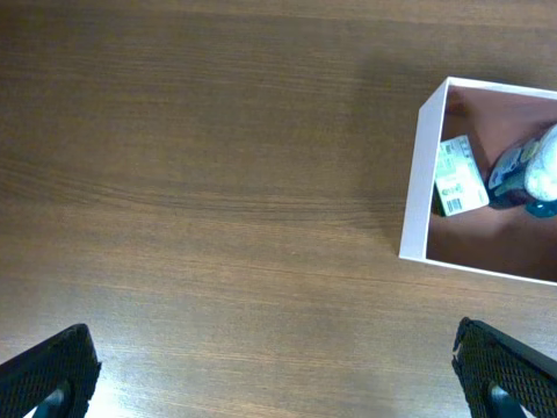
The camera sees the small green-and-white carton at (462, 178) at a depth of 43 cm.
The camera depth at pixel (127, 326) is 47 cm.
The depth of pixel (390, 361) is 44 cm.
